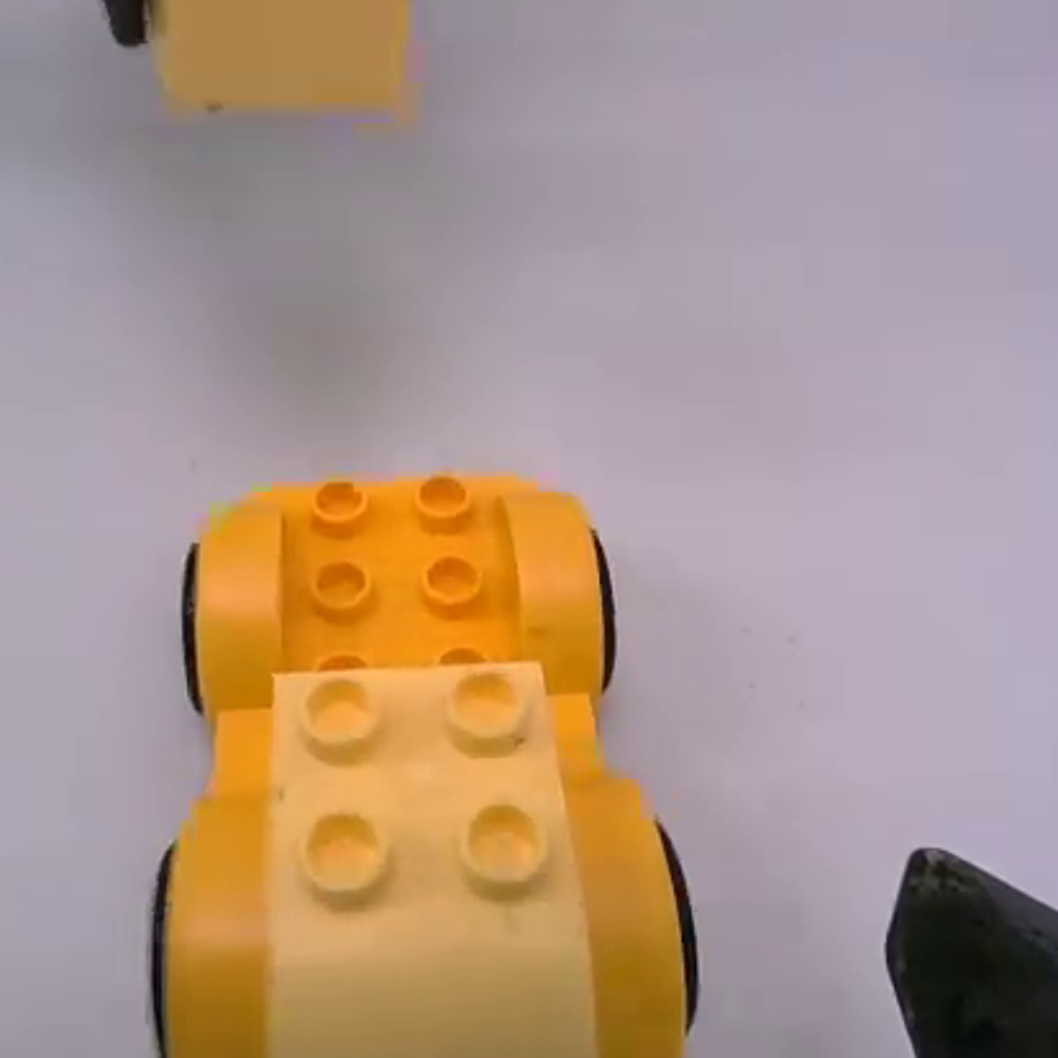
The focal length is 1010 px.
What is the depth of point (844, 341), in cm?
21.6
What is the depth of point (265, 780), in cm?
12.4
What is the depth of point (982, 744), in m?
0.155
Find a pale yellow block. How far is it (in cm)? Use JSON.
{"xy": [431, 969], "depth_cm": 9.8}
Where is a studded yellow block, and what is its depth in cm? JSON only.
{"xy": [441, 569], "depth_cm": 14.6}
